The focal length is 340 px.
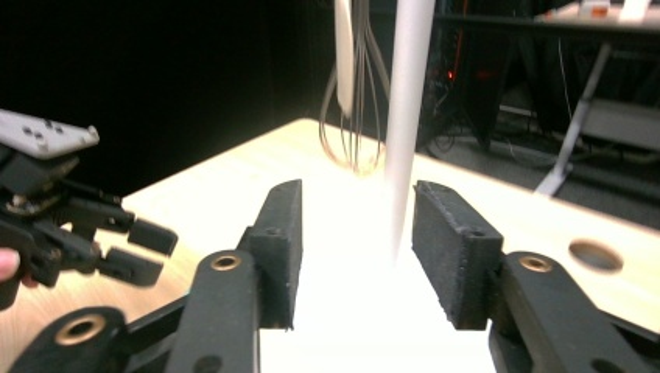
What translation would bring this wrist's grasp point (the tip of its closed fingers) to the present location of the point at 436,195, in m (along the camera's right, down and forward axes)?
(0.019, -0.004, -0.024)

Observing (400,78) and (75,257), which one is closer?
(400,78)

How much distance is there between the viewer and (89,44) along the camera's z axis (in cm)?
97.3

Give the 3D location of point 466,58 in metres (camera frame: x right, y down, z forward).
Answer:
(0.773, -0.723, 1.902)

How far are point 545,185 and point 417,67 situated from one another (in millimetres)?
1581

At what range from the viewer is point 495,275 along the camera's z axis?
0.227 ft

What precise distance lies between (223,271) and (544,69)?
208.2 centimetres

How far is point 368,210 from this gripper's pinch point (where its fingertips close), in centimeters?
35.1

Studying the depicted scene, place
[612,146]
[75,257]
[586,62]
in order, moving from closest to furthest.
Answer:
[75,257]
[586,62]
[612,146]

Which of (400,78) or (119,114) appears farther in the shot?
(119,114)

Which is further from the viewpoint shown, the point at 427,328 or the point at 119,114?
the point at 119,114

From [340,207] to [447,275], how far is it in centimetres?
39.0

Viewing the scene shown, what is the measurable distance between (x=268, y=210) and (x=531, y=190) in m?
1.699

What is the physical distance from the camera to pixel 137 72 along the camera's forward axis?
3.611 feet

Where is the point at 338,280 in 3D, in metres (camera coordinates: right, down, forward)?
(0.009, 0.098, 0.349)

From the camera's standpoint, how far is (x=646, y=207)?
1.369m

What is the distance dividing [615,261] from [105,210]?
51.3 centimetres

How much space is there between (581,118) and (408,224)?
1.345 m

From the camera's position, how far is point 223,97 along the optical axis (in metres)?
1.377

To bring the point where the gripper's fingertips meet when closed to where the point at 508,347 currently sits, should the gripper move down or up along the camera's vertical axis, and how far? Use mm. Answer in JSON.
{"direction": "down", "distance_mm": 25}

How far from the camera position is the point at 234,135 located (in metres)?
1.484

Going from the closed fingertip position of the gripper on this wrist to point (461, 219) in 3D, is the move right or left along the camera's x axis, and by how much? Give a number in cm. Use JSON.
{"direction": "right", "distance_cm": 2.1}

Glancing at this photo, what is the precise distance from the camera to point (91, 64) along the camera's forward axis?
0.995m

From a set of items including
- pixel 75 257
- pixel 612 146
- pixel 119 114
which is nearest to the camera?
pixel 75 257

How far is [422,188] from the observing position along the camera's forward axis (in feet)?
0.311

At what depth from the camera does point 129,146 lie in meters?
1.164

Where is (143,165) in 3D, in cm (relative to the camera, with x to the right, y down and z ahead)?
(-67.5, -7.5, 122.6)
